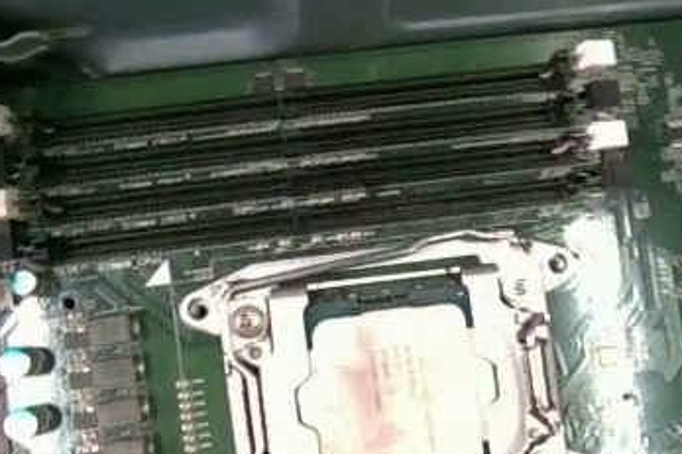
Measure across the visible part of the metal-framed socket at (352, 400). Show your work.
True size ≈ 8.4 cm
Endpoints: (232, 419), (556, 370)
Apparent size = sqrt((556 - 232)^2 + (419 - 370)^2) = 328 px
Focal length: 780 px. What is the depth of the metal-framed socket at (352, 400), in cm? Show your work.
Distance = focal length * true size / apparent size = 780 * 8.4 / 328 = 20.0 cm
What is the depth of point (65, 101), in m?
0.202
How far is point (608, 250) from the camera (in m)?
0.211
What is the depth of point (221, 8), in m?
0.182
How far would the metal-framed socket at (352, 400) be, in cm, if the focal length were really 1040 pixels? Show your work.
Distance = focal length * true size / apparent size = 1040 * 8.4 / 328 = 26.6 cm
